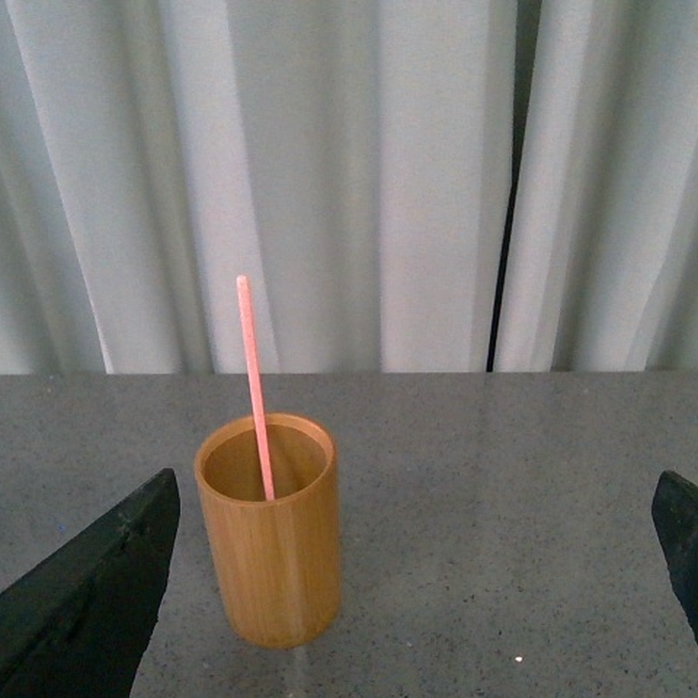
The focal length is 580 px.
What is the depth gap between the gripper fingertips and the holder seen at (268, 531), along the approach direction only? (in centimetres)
14.5 centimetres.
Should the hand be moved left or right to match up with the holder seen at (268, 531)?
Left.
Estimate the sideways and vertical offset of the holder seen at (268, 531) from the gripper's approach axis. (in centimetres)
5.6 centimetres left / 16.6 centimetres down.
